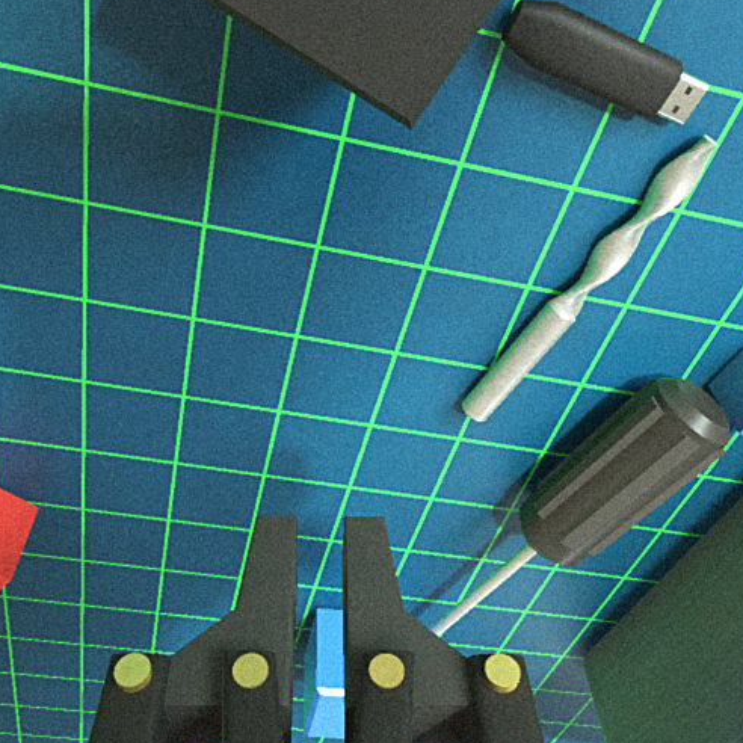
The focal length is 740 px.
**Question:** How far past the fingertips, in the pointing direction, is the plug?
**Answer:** Ignoring sideways offset, the plug is ahead of the fingertips along the gripper's axis by 6.0 centimeters.

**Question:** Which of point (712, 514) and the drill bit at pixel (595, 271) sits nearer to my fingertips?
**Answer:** Comparing point (712, 514) with the drill bit at pixel (595, 271), the fingertips are nearer to the drill bit at pixel (595, 271).

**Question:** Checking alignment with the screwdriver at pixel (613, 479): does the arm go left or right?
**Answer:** With respect to the fingers, the screwdriver at pixel (613, 479) is located on the right.

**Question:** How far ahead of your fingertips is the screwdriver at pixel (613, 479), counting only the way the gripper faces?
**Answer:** Looking down the gripper's axis, the fingertips are behind the screwdriver at pixel (613, 479) by 4.4 centimeters.

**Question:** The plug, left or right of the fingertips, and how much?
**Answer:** Compared with the fingertips, the plug sits off to the side by 5.0 centimeters to the right.

